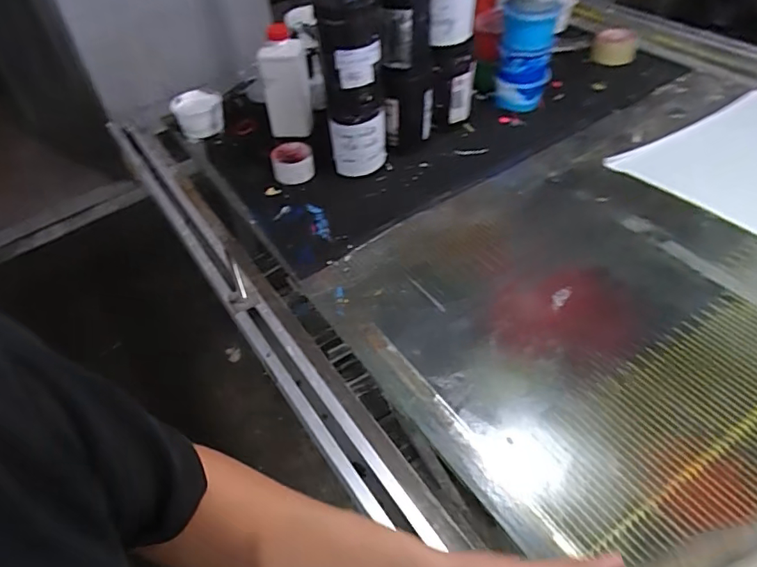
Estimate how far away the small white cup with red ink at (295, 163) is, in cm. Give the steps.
Endpoints: (270, 163), (314, 163)
True span ≈ 8.9 cm
Span in the image = 314 − 270 = 44 px
Focal length ≈ 510 px
Depth = focal length × true span / span in the image = 510 × 8.9 / 44 = 103.2 cm
